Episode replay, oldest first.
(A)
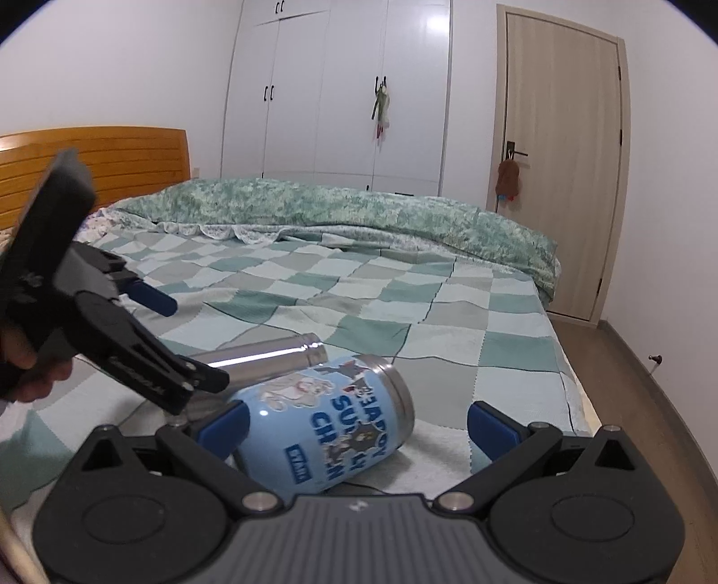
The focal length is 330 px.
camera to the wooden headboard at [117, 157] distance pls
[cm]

About 137.3 centimetres from the camera.

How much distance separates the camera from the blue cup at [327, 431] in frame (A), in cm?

18.5 centimetres, roughly.

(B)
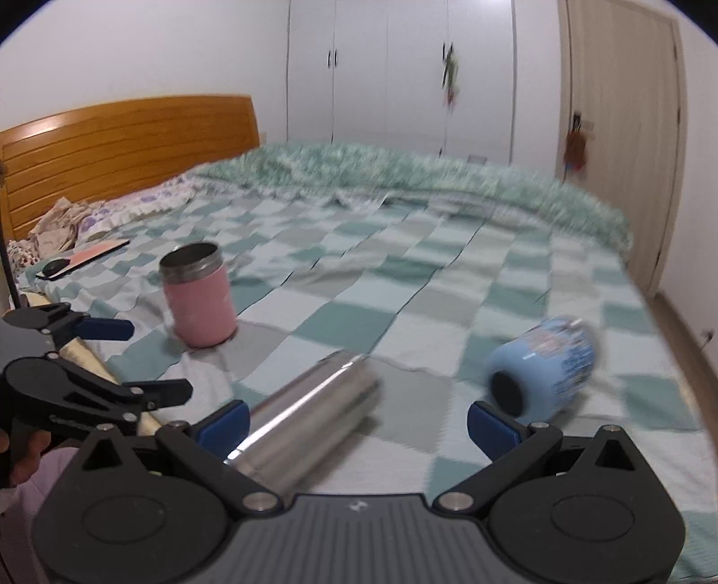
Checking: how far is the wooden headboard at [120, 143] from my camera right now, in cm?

I'd say 116.4 centimetres.

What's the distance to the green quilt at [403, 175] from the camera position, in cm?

Depth: 105.2 centimetres.

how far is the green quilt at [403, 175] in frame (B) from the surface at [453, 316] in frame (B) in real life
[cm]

~77.6 centimetres

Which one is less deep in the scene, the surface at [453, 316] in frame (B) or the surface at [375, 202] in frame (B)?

That would be the surface at [453, 316] in frame (B).

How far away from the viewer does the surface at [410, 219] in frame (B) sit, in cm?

It's roughly 88.0 centimetres from the lens.

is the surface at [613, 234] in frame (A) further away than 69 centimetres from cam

Yes

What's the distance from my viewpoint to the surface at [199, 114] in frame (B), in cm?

155.3 centimetres, roughly.

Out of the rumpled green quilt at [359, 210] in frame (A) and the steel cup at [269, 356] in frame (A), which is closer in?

The steel cup is closest.

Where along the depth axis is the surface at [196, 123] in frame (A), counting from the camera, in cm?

About 195.8 centimetres.

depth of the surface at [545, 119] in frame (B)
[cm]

About 154.8 centimetres.

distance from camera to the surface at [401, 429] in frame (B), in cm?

The camera is 28.2 centimetres from the surface at [401, 429] in frame (B).

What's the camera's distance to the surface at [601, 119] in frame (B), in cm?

Looks like 135.6 centimetres.

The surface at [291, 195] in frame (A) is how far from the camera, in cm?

The surface at [291, 195] in frame (A) sits about 111.5 centimetres away.

